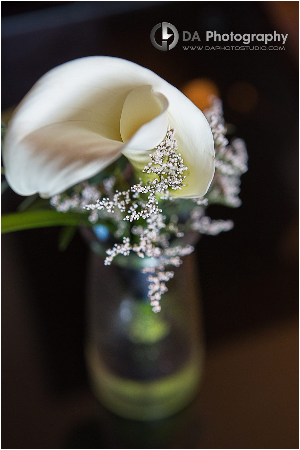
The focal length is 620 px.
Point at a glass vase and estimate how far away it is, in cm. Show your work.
Pixel: (142, 339)
Edges: (128, 256), (155, 418)
Size in pixels = √((155 - 128)² + (418 - 256)²) = 164 px
True size ≈ 11.2 cm
Depth = focal length · true size / size in pixels = 620 · 11.2 / 164 = 42.3 cm
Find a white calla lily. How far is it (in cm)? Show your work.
Pixel: (102, 126)
Edges: (6, 133), (206, 121)
Size in pixels = √((206 - 6)² + (133 - 121)²) = 200 px
True size ≈ 9.5 cm
Depth = focal length · true size / size in pixels = 620 · 9.5 / 200 = 29.4 cm
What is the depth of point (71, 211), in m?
0.355
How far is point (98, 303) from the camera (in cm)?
42.4
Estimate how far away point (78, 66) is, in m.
0.301
